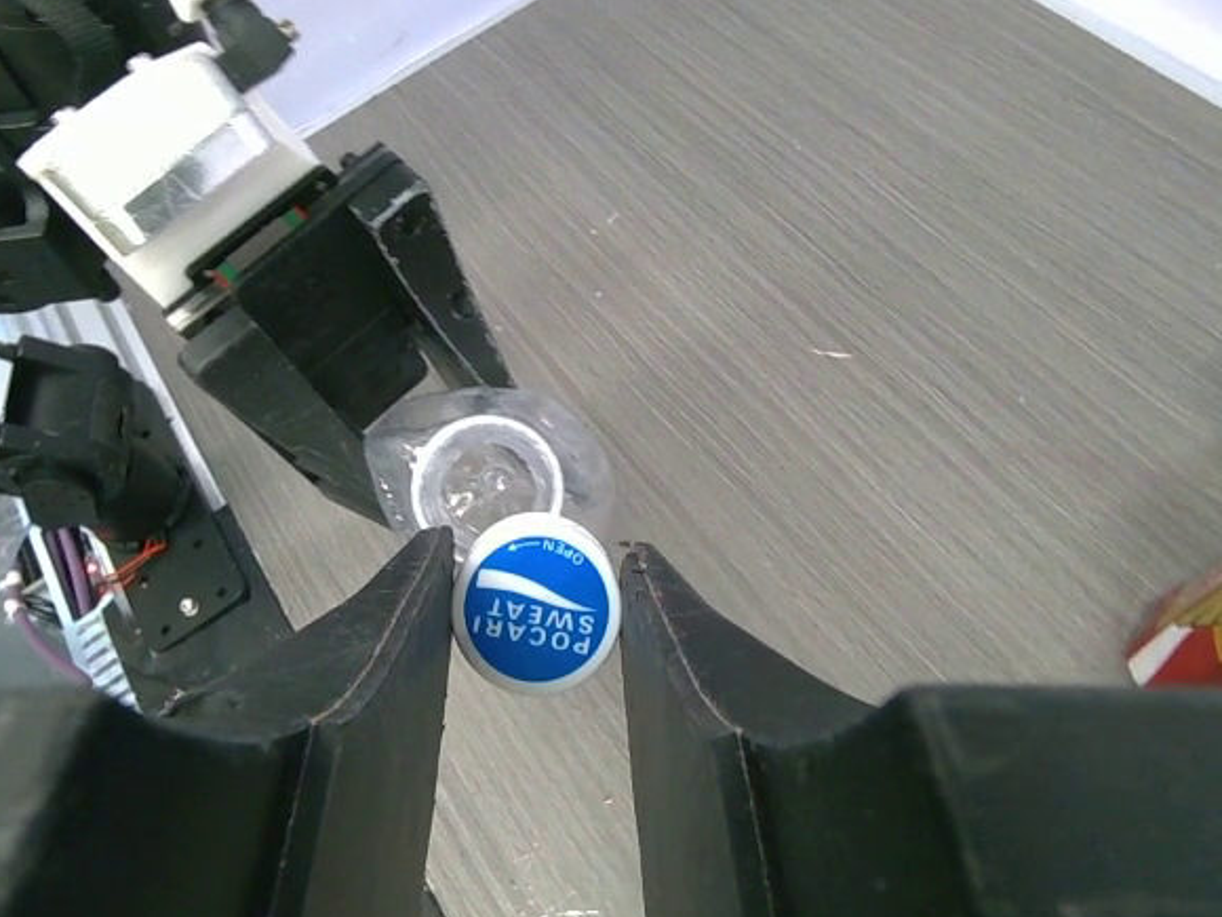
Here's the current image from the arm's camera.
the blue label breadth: 23 millimetres.
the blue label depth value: 134 millimetres.
